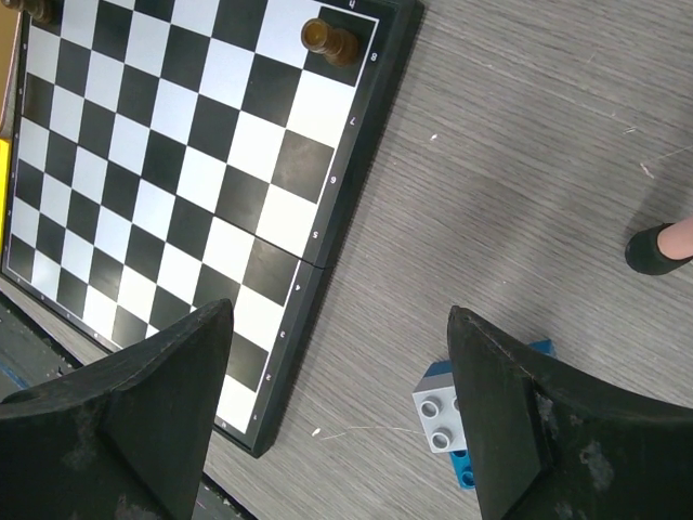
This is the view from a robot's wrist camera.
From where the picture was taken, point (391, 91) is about 23.7 centimeters away.
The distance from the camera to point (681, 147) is 19.6 centimeters.
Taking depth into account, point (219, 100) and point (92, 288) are 17.8 centimeters apart.
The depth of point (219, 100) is 27.0 centimeters.
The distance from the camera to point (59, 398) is 7.4 centimeters.
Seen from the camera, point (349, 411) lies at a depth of 28.9 centimeters.
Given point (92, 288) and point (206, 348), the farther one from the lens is point (92, 288).
